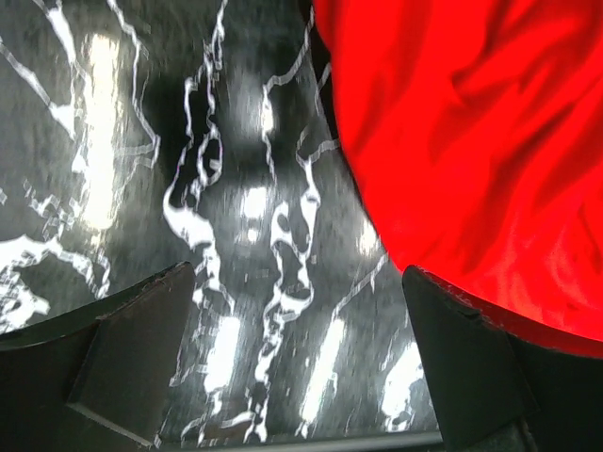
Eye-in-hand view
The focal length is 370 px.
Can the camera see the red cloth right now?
Yep.
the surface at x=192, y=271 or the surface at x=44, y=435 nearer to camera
The surface at x=44, y=435, I think.
